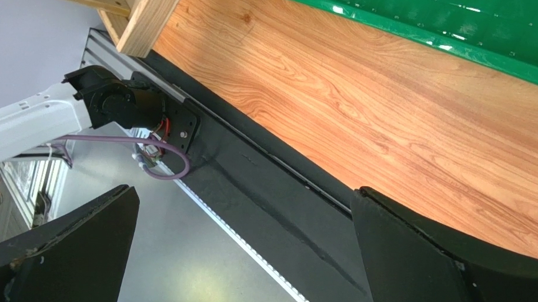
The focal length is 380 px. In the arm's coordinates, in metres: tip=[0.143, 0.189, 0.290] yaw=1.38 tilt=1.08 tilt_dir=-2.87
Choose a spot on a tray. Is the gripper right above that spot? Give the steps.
Tray: pixel (508, 0)
Spot straight below the gripper: (435, 166)
Gap right in the image ≈ 0.064 m
Gap up in the image ≈ 0.146 m
Image right, in the arm's axes = (cos(yaw), sin(yaw)) = (cos(1.38), sin(1.38)) = (0.190, 0.982)
Image up, in the arm's axes = (-sin(yaw), cos(yaw)) = (-0.982, 0.190)
Move = gap right × image right + gap up × image up = 0.064 × (0.190, 0.982) + 0.146 × (-0.982, 0.190) = (-0.131, 0.091) m
Target = tip + move = (0.143, 0.189) + (-0.131, 0.091) = (0.012, 0.280) m
Length of the move = √((-0.131)² + 0.091²) = 0.160 m
Lined up (within 0.02 m)? 0.160 ≥ 0.02, so no
